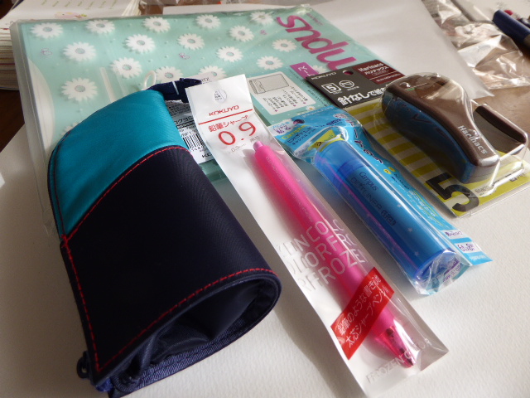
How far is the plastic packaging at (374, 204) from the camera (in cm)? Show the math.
Edge pixels: (297, 115), (456, 279)
Actual span ≈ 14.5 cm
Span in pixels = √((456 − 297)² + (279 − 115)²) = 228 px
Focal length ≈ 370 px
Distance from the camera = focal length × actual span ÷ span in pixels = 370 × 14.5 ÷ 228 = 23.5 cm
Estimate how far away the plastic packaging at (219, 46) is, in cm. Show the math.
Edge pixels: (25, 122), (373, 53)
Actual span ≈ 29.9 cm
Span in pixels = √((373 − 25)² + (122 − 53)²) = 355 px
Distance from the camera = focal length × actual span ÷ span in pixels = 370 × 29.9 ÷ 355 = 31.2 cm
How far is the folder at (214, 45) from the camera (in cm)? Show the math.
Edge pixels: (37, 180), (374, 54)
Actual span ≈ 30.2 cm
Span in pixels = √((374 − 37)² + (180 − 54)²) = 360 px
Distance from the camera = focal length × actual span ÷ span in pixels = 370 × 30.2 ÷ 360 = 31.0 cm
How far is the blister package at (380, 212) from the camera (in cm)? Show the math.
Edge pixels: (299, 115), (458, 278)
Actual span ≈ 14.4 cm
Span in pixels = √((458 − 299)² + (278 − 115)²) = 228 px
Distance from the camera = focal length × actual span ÷ span in pixels = 370 × 14.4 ÷ 228 = 23.4 cm
